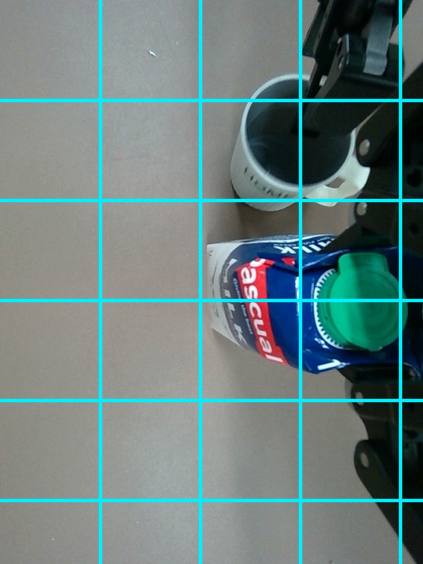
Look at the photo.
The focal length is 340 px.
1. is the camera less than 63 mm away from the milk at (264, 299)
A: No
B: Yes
A: No
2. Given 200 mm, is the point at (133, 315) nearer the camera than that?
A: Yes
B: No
B: No
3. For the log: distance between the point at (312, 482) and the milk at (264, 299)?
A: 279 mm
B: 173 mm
A: 279 mm
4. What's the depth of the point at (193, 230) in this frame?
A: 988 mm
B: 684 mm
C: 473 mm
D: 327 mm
D: 327 mm
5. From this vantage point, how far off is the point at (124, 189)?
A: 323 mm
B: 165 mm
A: 323 mm
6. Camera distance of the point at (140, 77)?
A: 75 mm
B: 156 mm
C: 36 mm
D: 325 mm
D: 325 mm
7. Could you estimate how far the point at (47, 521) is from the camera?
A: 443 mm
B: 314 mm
B: 314 mm
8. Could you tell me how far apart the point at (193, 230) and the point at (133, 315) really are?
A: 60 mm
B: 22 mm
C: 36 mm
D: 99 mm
D: 99 mm
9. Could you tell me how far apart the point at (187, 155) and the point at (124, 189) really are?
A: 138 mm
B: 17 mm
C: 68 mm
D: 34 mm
C: 68 mm
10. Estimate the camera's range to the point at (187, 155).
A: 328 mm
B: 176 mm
A: 328 mm
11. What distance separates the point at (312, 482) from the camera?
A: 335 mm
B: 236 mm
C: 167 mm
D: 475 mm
A: 335 mm
